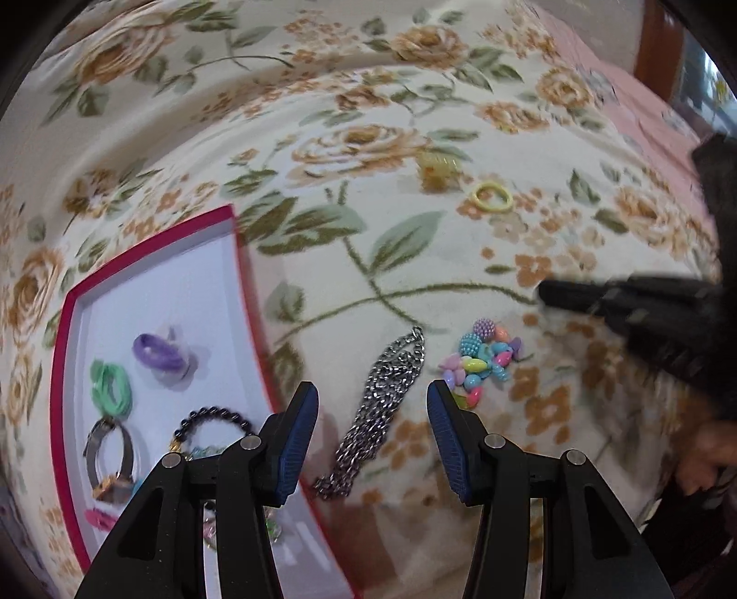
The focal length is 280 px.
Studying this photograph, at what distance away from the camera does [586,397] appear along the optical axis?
0.125m

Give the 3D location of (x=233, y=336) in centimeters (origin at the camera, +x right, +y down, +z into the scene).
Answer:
(-9.2, 1.3, 17.1)

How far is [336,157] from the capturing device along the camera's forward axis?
25.8 centimetres

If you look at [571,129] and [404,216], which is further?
[571,129]

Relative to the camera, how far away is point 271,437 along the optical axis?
8.2 cm

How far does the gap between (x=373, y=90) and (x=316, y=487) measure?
50.5 centimetres

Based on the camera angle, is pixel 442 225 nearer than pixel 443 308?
No

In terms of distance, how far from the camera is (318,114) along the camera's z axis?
31.6 centimetres

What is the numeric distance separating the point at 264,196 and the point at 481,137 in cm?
26.3

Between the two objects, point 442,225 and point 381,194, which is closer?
point 442,225

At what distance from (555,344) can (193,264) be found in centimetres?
27.7

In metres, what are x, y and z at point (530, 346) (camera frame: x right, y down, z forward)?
(0.096, 0.019, 0.153)

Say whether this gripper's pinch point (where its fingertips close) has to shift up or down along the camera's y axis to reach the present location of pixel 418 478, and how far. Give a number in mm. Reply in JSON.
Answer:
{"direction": "down", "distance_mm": 47}

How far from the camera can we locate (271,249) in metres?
0.212

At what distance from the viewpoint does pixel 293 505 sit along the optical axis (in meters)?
0.120

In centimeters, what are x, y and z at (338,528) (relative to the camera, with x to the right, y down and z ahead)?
(-1.8, 10.9, 11.5)

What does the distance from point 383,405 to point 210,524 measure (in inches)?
4.90

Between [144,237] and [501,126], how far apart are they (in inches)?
18.77

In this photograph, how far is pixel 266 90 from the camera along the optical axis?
0.330m

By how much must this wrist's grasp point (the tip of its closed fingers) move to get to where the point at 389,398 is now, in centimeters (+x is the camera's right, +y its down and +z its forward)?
(0.9, 1.0, 1.7)

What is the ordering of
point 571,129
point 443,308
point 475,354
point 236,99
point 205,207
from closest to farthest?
point 475,354 < point 443,308 < point 205,207 < point 236,99 < point 571,129

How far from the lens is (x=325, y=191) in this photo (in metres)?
0.237

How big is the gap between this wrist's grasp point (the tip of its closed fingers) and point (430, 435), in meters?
0.041

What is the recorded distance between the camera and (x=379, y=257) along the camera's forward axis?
198 millimetres

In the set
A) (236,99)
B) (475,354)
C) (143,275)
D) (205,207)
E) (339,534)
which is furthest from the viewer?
(236,99)

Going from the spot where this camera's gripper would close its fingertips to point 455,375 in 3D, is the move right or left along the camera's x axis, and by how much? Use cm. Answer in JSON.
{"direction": "right", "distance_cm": 4.5}
